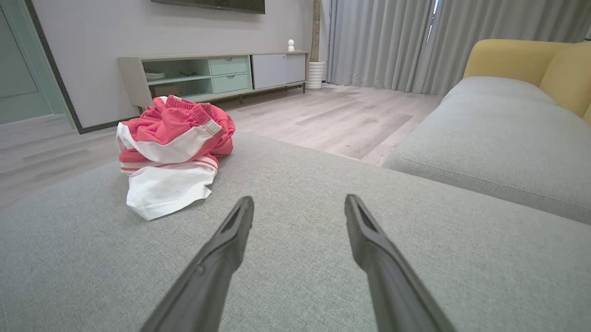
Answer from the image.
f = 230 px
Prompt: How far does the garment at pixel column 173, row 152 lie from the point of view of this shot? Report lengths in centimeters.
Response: The garment at pixel column 173, row 152 sits about 29.6cm away.

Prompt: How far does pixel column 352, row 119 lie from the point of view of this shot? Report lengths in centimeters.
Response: Pixel column 352, row 119 sits about 203.4cm away.

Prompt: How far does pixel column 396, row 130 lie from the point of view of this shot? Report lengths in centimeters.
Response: Pixel column 396, row 130 sits about 175.0cm away.

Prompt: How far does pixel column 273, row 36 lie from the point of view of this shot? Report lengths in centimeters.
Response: Pixel column 273, row 36 sits about 278.5cm away.

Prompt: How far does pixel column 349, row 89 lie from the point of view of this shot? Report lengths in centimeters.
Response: Pixel column 349, row 89 sits about 341.9cm away.

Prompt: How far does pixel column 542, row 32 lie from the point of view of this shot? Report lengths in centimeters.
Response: Pixel column 542, row 32 sits about 224.5cm away.

